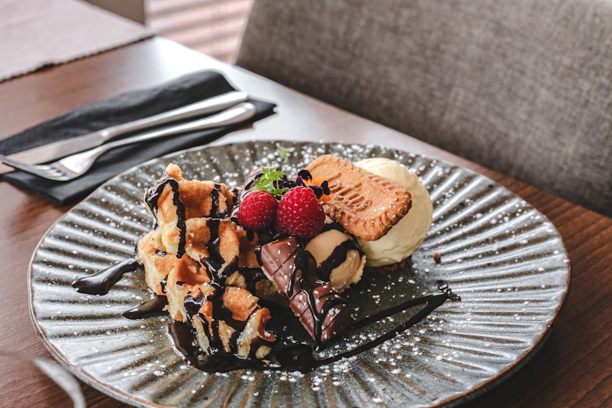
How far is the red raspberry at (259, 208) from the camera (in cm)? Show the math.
Edge pixels: (237, 211), (277, 211)
Physical size ≈ 2.2 cm
Size in the image = 277 - 237 = 40 px
Focal length ≈ 1420 px
Depth = focal length · physical size / size in the image = 1420 · 2.2 / 40 = 78.1 cm
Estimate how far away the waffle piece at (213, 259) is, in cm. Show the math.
Edge pixels: (174, 163), (209, 353)
Physical size ≈ 10.5 cm
Size in the image = √((209 - 174)² + (353 - 163)²) = 193 px
Depth = focal length · physical size / size in the image = 1420 · 10.5 / 193 = 77.3 cm
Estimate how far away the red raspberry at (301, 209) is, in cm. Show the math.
Edge pixels: (301, 186), (301, 239)
Physical size ≈ 2.9 cm
Size in the image = 239 - 186 = 53 px
Depth = focal length · physical size / size in the image = 1420 · 2.9 / 53 = 77.7 cm
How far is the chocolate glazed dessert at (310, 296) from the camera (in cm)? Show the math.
Edge pixels: (271, 241), (338, 333)
Physical size ≈ 6.1 cm
Size in the image = √((338 - 271)² + (333 - 241)²) = 114 px
Depth = focal length · physical size / size in the image = 1420 · 6.1 / 114 = 76.0 cm
